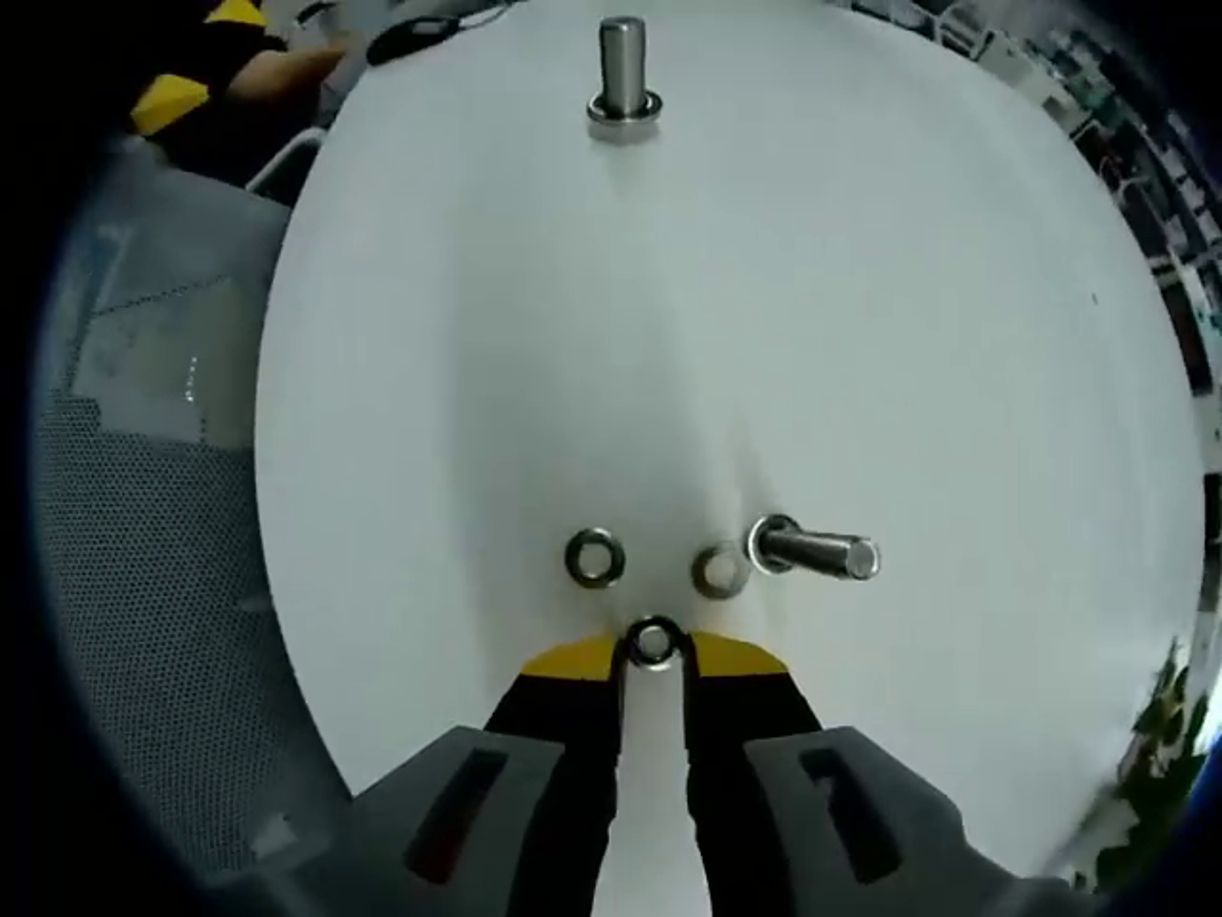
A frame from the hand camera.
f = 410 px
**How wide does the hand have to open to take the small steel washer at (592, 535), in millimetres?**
About 19 millimetres across.

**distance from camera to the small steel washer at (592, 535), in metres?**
It's roughly 0.12 metres from the lens.

